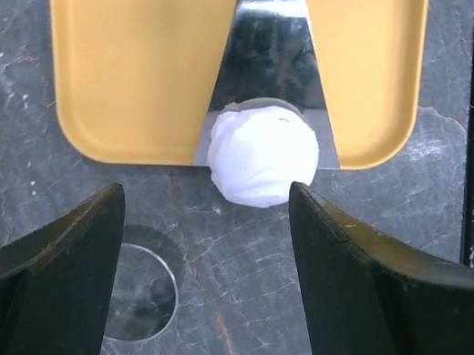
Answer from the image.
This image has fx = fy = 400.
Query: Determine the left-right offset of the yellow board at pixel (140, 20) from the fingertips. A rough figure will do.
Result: 41 mm to the left
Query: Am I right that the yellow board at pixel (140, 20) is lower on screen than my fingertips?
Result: No
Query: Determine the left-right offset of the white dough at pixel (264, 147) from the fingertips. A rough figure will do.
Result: 30 mm to the right
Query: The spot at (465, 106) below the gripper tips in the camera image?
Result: No
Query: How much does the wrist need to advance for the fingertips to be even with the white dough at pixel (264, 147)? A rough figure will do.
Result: About 47 mm
